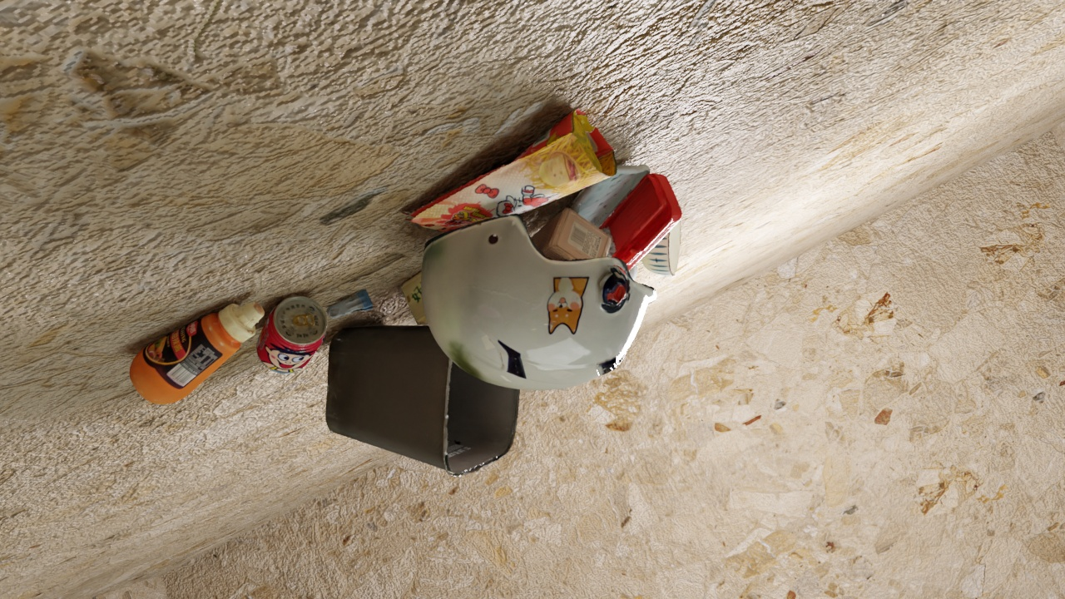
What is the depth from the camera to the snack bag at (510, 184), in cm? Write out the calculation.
Edges: (418, 224), (588, 117)
Actual size across the line of sight ≈ 20.8 cm
Size in the image = √((588 − 418)² + (224 − 117)²) = 201 px
Focal length ≈ 760 px
Depth = focal length × actual size / size in the image = 760 × 20.8 / 201 = 78.6 cm
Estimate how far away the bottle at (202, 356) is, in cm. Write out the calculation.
Edges: (134, 388), (264, 310)
Actual size across the line of sight ≈ 15.9 cm
Size in the image = √((264 − 134)² + (388 − 310)²) = 152 px
Depth = focal length × actual size / size in the image = 760 × 15.9 / 152 = 79.5 cm
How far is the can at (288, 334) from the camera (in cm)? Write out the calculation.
Edges: (309, 297), (277, 371)
Actual size across the line of sight ≈ 9.3 cm
Size in the image = √((309 − 277)² + (371 − 297)²) = 81 px
Depth = focal length × actual size / size in the image = 760 × 9.3 / 81 = 87.3 cm
